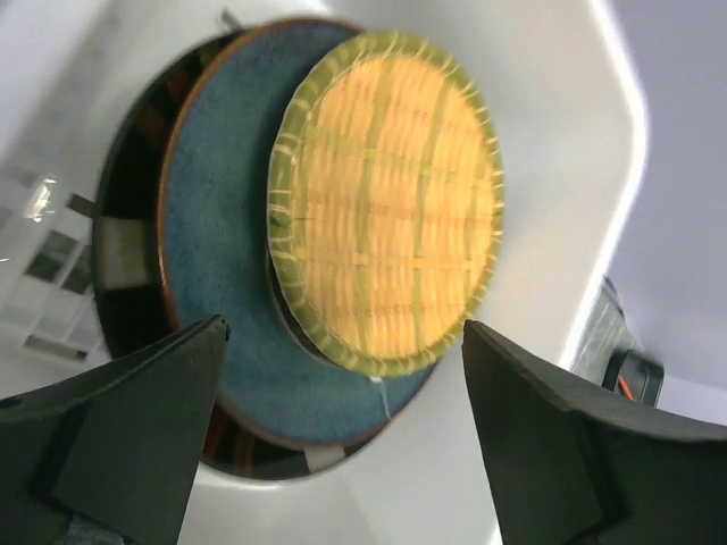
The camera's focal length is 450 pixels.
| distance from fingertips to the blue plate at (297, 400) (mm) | 80 |
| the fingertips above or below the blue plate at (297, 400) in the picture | above |
